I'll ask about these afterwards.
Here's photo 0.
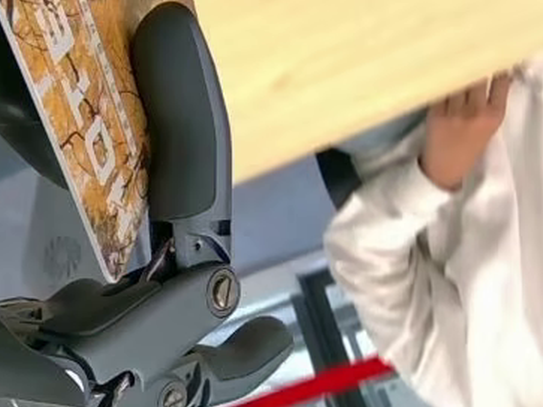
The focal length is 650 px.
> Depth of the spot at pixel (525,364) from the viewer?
722 mm
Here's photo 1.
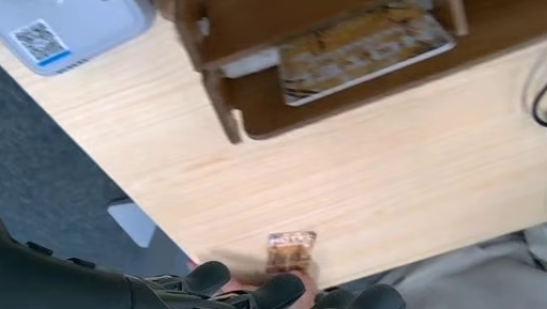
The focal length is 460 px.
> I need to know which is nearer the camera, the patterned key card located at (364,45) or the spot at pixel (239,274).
the patterned key card located at (364,45)
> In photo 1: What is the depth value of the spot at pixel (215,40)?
195 mm
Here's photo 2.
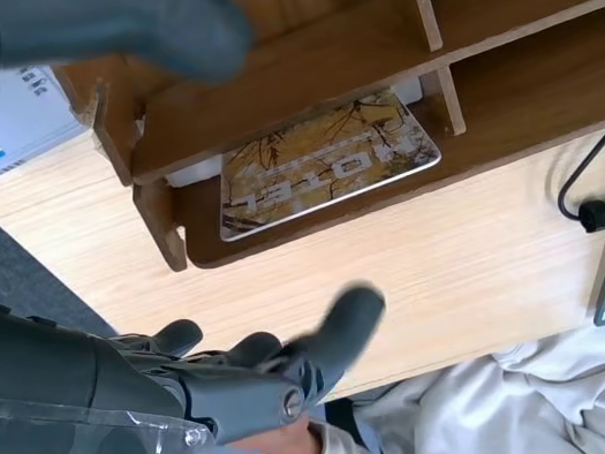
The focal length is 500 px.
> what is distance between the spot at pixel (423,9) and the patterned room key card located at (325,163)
53 mm
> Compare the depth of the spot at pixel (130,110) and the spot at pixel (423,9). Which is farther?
the spot at pixel (130,110)
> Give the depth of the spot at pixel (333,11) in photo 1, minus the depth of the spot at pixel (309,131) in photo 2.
33 mm
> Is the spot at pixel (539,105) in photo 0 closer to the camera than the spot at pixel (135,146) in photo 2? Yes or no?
no
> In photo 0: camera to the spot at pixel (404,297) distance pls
757 mm
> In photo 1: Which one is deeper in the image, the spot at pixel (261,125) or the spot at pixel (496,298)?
the spot at pixel (496,298)
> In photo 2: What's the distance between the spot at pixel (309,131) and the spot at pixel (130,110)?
70 mm
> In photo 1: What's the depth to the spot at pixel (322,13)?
182 mm
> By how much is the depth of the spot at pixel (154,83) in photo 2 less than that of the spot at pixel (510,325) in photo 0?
538 mm
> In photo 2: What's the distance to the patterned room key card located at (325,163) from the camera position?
133 mm
